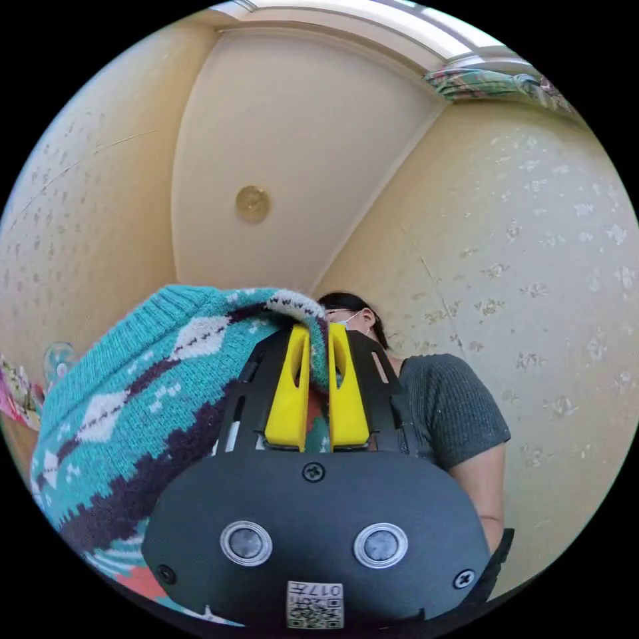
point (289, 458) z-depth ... 4.9 centimetres.
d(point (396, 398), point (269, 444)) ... 5.5 centimetres.
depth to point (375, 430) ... 6.3 centimetres.
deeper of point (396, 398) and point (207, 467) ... Point (396, 398).
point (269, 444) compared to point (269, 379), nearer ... Point (269, 444).
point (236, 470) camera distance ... 4.4 centimetres.
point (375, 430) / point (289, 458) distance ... 3.3 centimetres.
